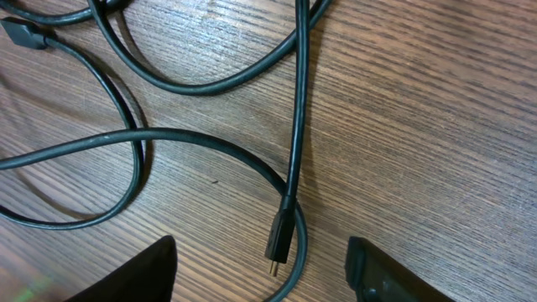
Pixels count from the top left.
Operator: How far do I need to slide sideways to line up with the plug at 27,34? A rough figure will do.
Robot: Looks like 5 inches left.
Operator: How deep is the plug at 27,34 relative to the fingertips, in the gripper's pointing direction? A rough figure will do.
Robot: About 4 inches.
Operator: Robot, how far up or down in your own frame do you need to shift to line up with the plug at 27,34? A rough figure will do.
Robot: 3 inches up in the wrist view.
